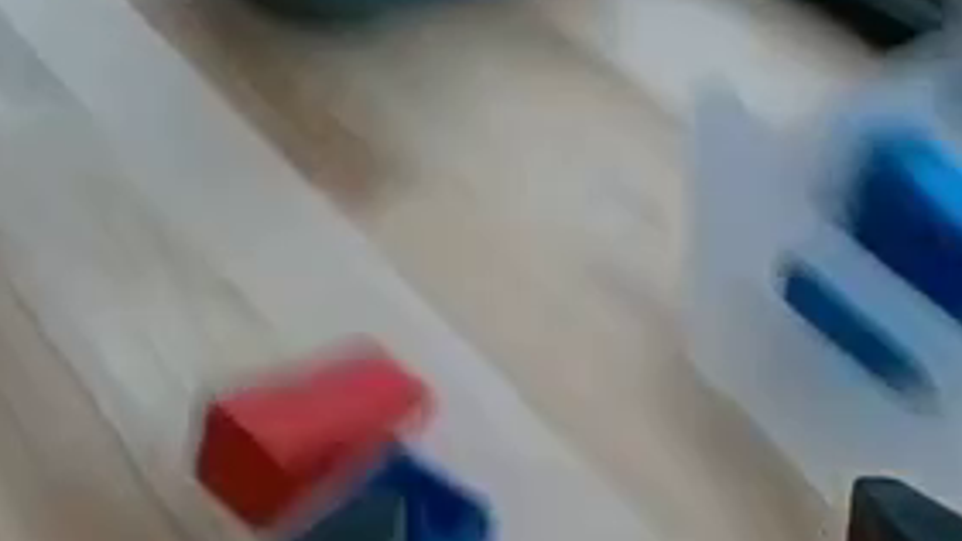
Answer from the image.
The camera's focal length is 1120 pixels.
[request] Turn the image a quarter turn counterclockwise. Which of the blue block at column 929, row 220 or the red block at column 313, row 419 would then be further left?
[reply] The blue block.
[request] Which side of the blue block at column 929, row 220, right or left in the camera view, faces away from the red block at column 313, row 419?
[reply] Right.
[request] Listing the blue block at column 929, row 220 and the red block at column 313, row 419 by position from left to right, someone accidentally reversed the order. Which ended up last, the blue block at column 929, row 220 or the red block at column 313, row 419?
[reply] The red block.
